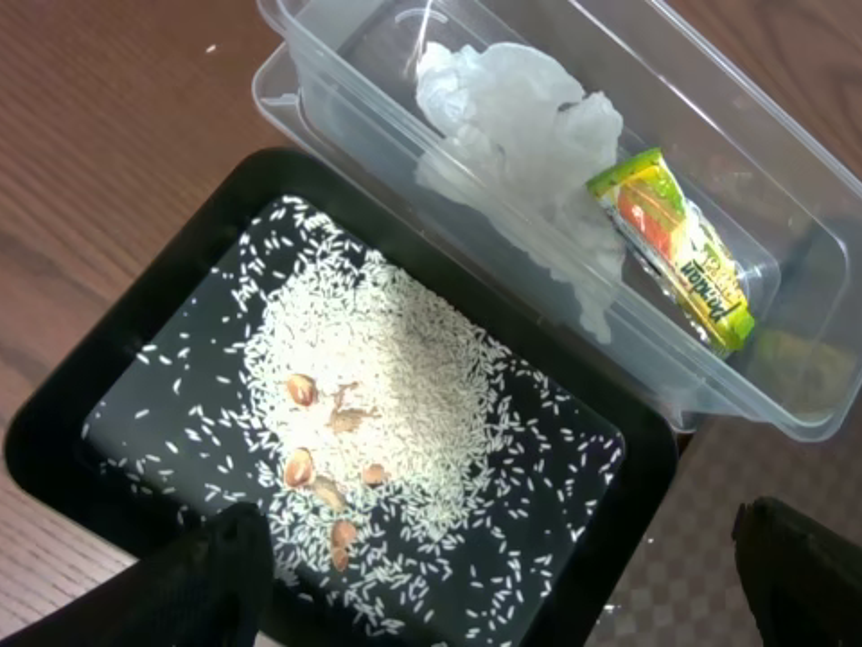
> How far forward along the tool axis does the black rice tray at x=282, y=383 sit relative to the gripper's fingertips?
Approximately 18.5 cm.
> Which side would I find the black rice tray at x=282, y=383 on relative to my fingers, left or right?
It's left for the black rice tray at x=282, y=383.
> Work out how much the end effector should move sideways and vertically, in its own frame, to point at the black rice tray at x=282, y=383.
It's 11.1 cm left and 8.7 cm down.
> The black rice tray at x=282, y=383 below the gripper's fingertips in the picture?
No.
